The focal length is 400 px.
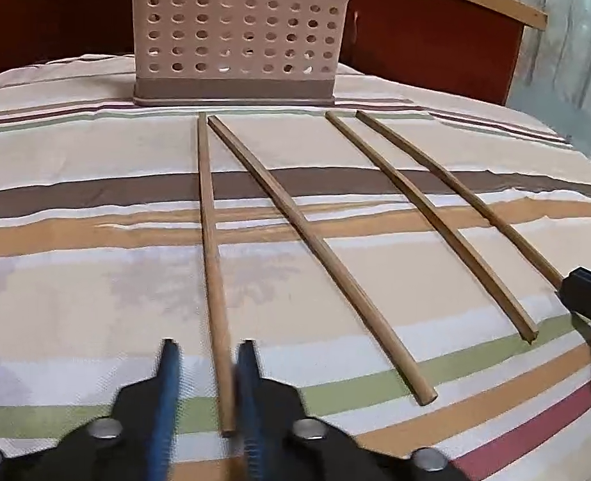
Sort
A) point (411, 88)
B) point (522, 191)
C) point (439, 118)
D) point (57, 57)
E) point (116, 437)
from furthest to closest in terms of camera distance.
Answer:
point (57, 57)
point (411, 88)
point (439, 118)
point (522, 191)
point (116, 437)

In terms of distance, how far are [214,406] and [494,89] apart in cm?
80.1

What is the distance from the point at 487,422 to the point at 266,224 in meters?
0.13

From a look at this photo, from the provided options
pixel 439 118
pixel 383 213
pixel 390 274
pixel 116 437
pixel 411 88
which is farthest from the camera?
pixel 411 88

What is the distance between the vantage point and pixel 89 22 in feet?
2.46

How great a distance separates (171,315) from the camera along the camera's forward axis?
0.455 feet

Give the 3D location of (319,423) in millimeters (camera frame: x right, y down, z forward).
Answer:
(7, 40, 82)

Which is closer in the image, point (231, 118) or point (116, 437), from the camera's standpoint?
point (116, 437)

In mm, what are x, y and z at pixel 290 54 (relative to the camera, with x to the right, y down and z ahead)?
(2, -159, 314)

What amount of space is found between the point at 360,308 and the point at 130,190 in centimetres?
13.2

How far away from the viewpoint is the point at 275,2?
10.95 inches

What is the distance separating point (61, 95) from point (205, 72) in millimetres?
145

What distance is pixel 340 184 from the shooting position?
235 mm

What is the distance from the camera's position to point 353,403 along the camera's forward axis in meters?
0.12

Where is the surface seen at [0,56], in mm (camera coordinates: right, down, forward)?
(-639, -439, 641)

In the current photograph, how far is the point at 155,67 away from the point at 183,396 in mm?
266

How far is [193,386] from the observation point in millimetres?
118

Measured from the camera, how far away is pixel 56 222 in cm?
16.6

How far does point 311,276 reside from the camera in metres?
0.17

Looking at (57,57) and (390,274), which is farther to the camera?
(57,57)

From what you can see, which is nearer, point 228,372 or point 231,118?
point 228,372

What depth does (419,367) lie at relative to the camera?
14.0 centimetres

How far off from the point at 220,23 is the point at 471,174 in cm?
22.6
